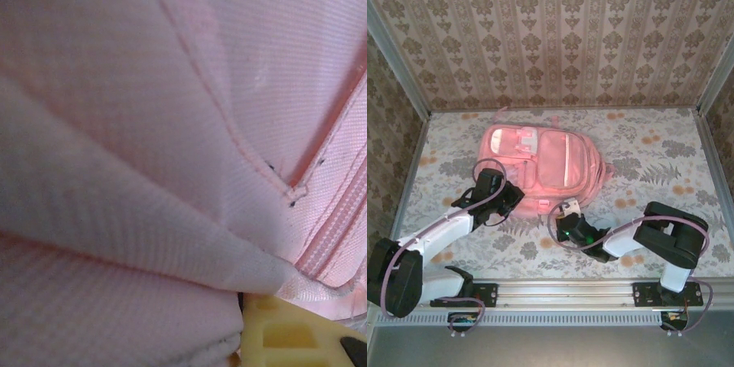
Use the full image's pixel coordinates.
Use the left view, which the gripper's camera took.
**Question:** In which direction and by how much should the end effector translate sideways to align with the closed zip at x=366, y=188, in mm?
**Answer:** Right 47mm

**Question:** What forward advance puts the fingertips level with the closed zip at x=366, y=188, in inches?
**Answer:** 1.1in

